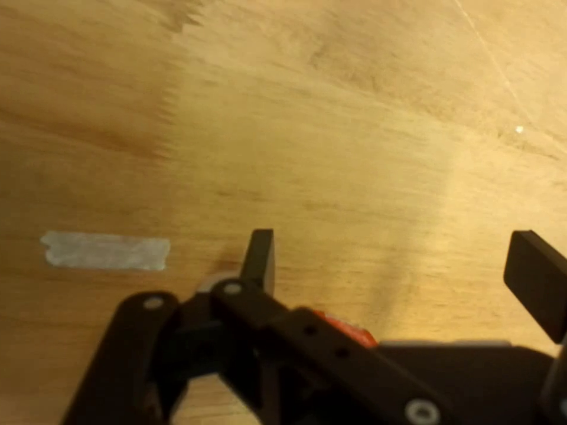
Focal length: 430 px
<question>The pale tape strip located at (106, 251) closer than 20 cm to the lens?</question>
<answer>yep</answer>
<question>How far away does pixel (488, 52) sit from the point where this was shot? A rough figure will do. Reply in plain English.</question>
<answer>The image puts pixel (488, 52) at a depth of 21 cm.</answer>
<question>distance camera pixel (124, 36)
A rough figure will do. Reply in plain English.</question>
<answer>The camera sees pixel (124, 36) at a depth of 15 cm.</answer>
